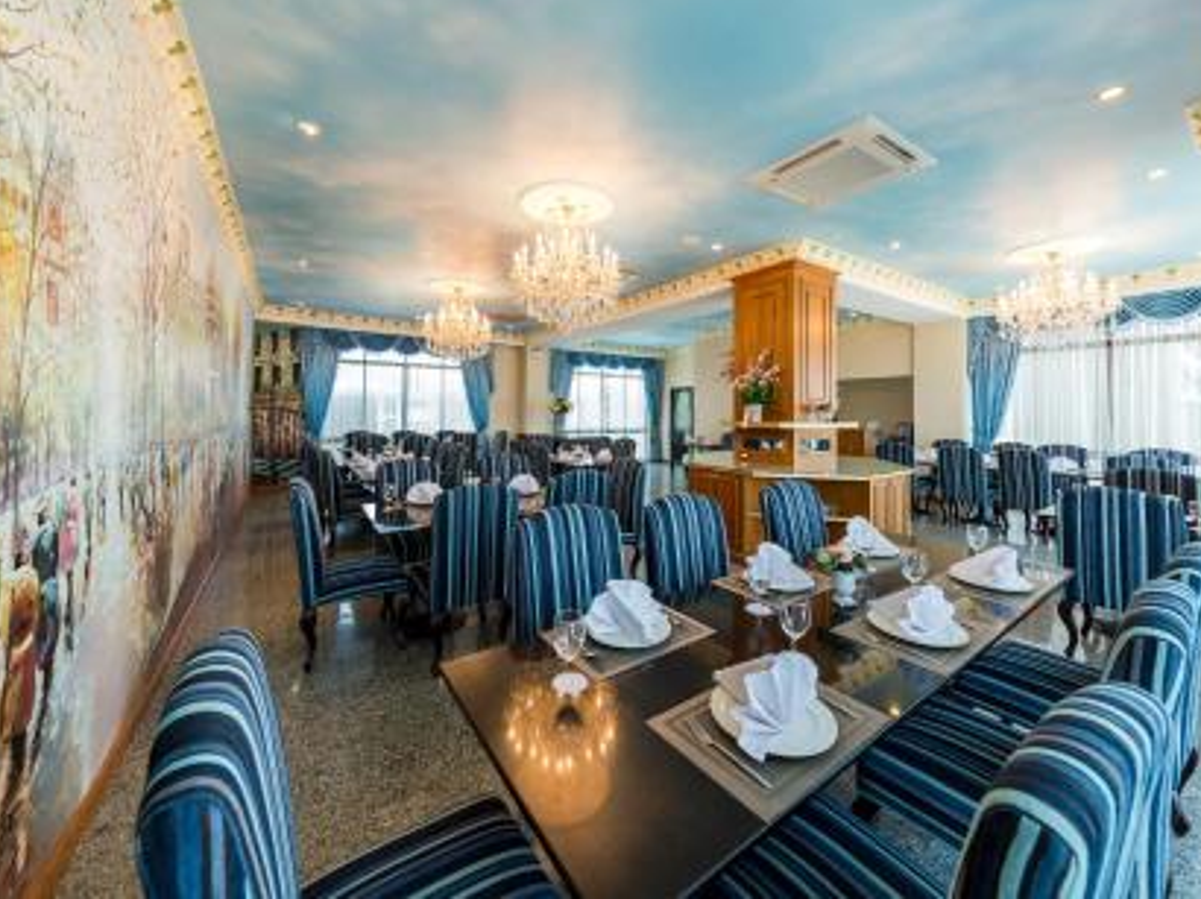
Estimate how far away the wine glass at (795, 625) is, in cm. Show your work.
Edges: (795, 597), (795, 648)
Physical span ~ 12.7 cm
Span in the image = 648 - 597 = 51 px
Focal length ~ 520 px
Depth = focal length * physical span / span in the image = 520 * 12.7 / 51 = 129.5 cm
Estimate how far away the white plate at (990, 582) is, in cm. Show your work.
Edges: (955, 581), (1032, 584)
Physical span ~ 26.4 cm
Span in the image = sqrt((1032 - 955)**2 + (584 - 581)**2) = 77 px
Depth = focal length * physical span / span in the image = 520 * 26.4 / 77 = 178.3 cm
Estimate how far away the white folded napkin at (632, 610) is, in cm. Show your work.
Edges: (582, 622), (671, 622)
Physical span ~ 24.9 cm
Span in the image = 671 - 582 = 89 px
Depth = focal length * physical span / span in the image = 520 * 24.9 / 89 = 145.5 cm
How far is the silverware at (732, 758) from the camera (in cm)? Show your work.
Edges: (688, 722), (773, 785)
Physical span ~ 19.5 cm
Span in the image = sqrt((773 - 688)**2 + (785 - 722)**2) = 106 px
Depth = focal length * physical span / span in the image = 520 * 19.5 / 106 = 95.7 cm
